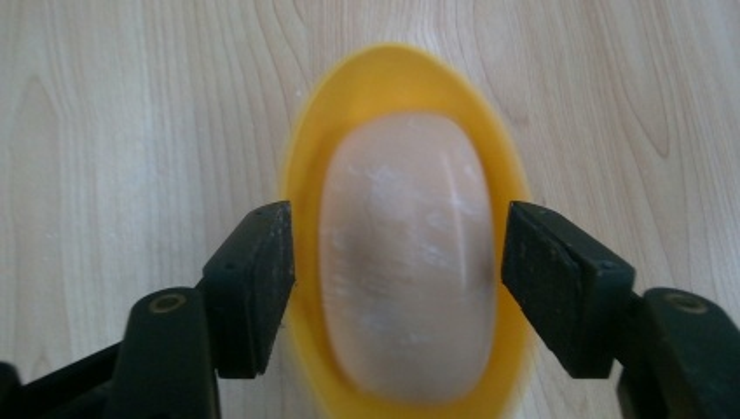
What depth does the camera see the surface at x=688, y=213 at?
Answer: 16.8 cm, roughly.
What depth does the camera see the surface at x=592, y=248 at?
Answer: 7.3 cm, roughly.
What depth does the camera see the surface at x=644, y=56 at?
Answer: 18.0 cm, roughly.
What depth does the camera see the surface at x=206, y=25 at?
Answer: 18.4 cm, roughly.
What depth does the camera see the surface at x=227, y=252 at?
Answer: 7.2 cm, roughly.
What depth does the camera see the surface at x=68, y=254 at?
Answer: 16.8 cm, roughly.
